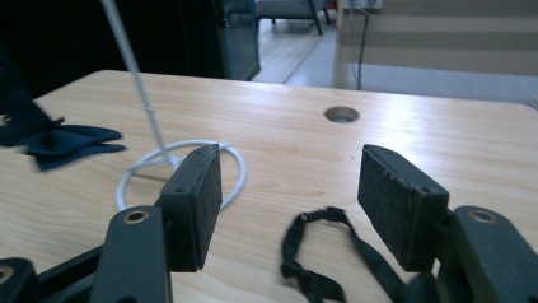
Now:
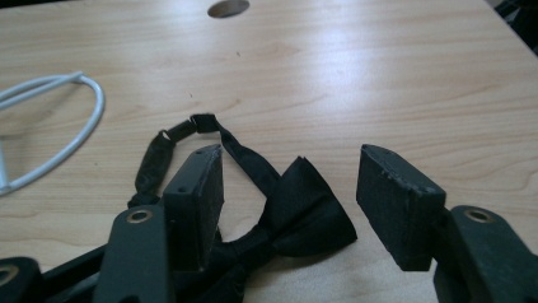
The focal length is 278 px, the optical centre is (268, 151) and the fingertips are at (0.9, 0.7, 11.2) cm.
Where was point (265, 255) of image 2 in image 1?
out of view
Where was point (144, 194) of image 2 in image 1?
[291, 260]
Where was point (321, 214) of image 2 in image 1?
out of view
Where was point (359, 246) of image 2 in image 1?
out of view
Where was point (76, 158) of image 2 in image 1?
[227, 214]
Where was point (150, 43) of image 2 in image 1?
[278, 130]
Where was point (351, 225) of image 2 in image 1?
out of view
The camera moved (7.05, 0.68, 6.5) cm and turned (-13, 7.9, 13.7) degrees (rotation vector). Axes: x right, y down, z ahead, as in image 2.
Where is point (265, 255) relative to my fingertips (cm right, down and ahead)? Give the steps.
In image 1: out of view, so can't triangulate
Estimated depth ~ 12.0 cm
Right of the camera = (x - centre x) * depth / focal length = (265 - 268) * 12.0 / 278 = -0.1 cm
Down from the camera = (y - centre y) * depth / focal length = (255 - 151) * 12.0 / 278 = 4.5 cm
Offset = (right, down, depth) - fingertips = (-0.1, 4.5, 12.0) - (0.9, 0.7, 11.2) = (-1.0, 3.8, 0.8) cm
Between the fingers? no
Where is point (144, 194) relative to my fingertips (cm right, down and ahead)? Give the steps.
In image 1: (291, 260)
Lens distortion: small
Without the rotation = (291, 260) rotated by (13, -7.9, -13.7) degrees = (269, 189)
Disparity in x = 269 - 144 = 125 px
Pixels from centre = 269 - 268 = 1 px
Depth = (focal length * move right - pixels from centre * move ahead) / disparity = (278 * 7.05 - 1 * 6.5) / 125 = (1959.9 - 6.5) / 125 = 1953.4 / 125 = 15.6 cm
Right of the camera = (x - centre x) * depth / focal length = (144 - 268) * 15.6 / 278 = -7.0 cm
Down from the camera = (y - centre y) * depth / focal length = (194 - 151) * 15.6 / 278 = 2.4 cm
Offset = (right, down, depth) - fingertips = (-7.0, 2.4, 15.6) - (0.9, 0.7, 11.2) = (-7.9, 1.7, 4.4) cm
Between the fingers? no
